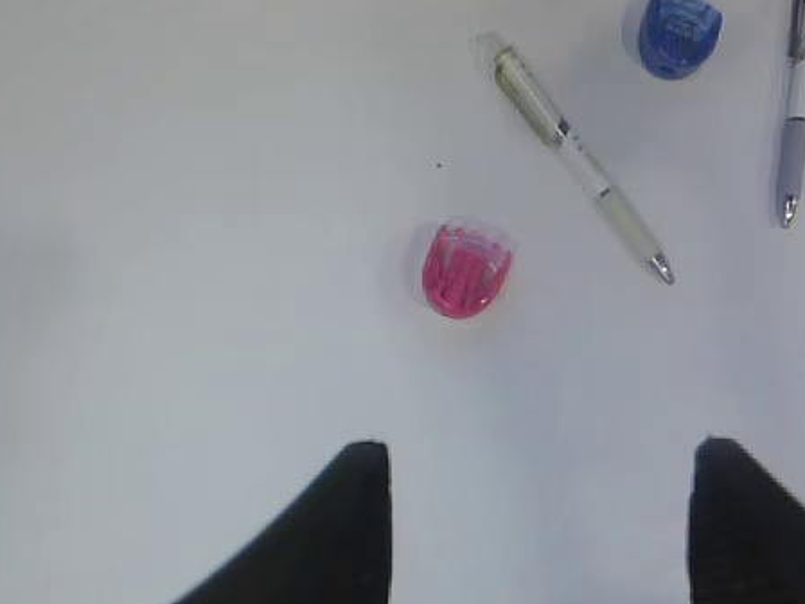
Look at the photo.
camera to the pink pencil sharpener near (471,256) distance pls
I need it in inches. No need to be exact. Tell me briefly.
Estimated at 16 in.
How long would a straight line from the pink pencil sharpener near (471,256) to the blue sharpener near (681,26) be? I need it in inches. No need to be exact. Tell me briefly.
Somewhere around 6 in.
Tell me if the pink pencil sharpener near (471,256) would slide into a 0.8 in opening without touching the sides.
No.
